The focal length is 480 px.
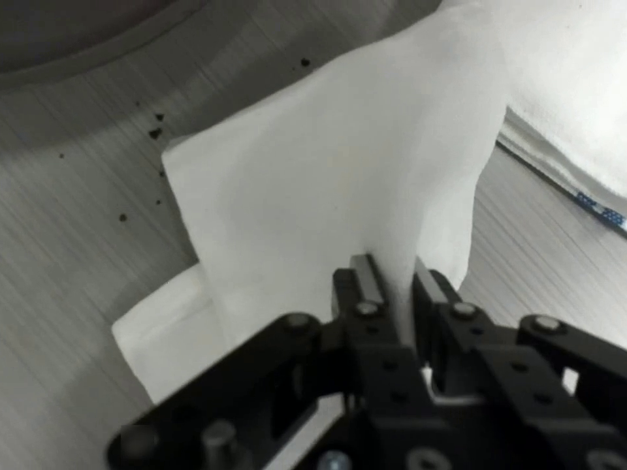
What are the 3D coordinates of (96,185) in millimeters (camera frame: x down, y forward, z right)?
(-23, 221, -102)

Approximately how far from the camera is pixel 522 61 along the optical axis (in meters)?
0.22

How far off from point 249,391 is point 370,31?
18.8 cm

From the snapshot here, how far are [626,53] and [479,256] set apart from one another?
0.365 ft

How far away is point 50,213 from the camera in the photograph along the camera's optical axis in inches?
8.65

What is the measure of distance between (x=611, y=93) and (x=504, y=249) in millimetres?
84

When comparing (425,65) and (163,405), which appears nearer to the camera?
(163,405)

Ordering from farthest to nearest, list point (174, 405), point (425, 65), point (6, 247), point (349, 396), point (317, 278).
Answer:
point (6, 247) → point (317, 278) → point (425, 65) → point (349, 396) → point (174, 405)

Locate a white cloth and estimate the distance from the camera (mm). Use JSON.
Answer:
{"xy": [303, 196], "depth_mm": 187}

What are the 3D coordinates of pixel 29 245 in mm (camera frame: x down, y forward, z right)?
(5, 219, -132)

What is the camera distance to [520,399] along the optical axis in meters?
0.09

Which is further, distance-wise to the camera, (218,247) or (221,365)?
(218,247)

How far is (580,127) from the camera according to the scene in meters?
0.22

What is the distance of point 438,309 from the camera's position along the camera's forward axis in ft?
0.43

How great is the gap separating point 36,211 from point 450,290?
0.19 meters

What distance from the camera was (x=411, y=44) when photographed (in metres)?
0.16

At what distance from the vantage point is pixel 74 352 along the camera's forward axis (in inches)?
8.64

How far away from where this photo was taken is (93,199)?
0.22 meters
